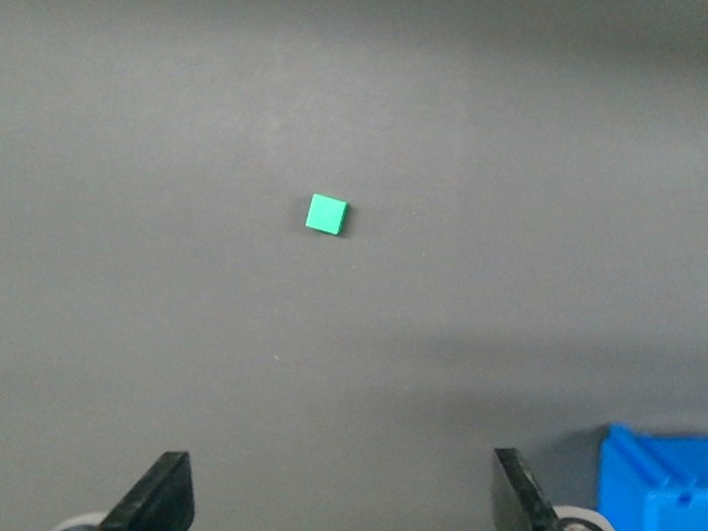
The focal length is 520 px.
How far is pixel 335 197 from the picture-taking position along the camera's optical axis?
22.97 inches

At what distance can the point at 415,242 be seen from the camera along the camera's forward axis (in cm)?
58.4

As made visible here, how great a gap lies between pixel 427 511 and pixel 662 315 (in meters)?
0.367

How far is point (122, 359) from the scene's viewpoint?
0.627 metres

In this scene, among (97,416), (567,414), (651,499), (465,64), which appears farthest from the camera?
(97,416)

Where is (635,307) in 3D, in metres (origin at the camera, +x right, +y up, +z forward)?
(0.323, -0.048, 0.574)

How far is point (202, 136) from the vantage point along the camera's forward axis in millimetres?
585

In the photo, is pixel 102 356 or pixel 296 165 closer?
pixel 296 165

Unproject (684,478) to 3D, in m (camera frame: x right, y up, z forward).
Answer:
(0.320, -0.206, 0.472)

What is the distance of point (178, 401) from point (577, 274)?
0.496 metres

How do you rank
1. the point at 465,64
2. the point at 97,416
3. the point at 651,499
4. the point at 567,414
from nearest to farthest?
the point at 651,499 → the point at 465,64 → the point at 567,414 → the point at 97,416

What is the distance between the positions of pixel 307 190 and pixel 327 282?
0.348 feet

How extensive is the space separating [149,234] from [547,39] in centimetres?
48.9

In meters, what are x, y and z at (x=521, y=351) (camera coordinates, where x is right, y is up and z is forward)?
(0.196, -0.100, 0.590)

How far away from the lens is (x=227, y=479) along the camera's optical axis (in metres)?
0.638

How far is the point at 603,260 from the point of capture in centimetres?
57.0

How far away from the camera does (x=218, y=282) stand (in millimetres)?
606

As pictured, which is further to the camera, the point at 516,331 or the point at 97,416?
the point at 97,416

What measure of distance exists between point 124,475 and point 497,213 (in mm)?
561

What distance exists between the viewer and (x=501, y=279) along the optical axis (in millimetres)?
581

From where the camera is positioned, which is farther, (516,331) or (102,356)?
(102,356)

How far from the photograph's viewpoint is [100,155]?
0.596 meters

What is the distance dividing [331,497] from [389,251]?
0.316 m
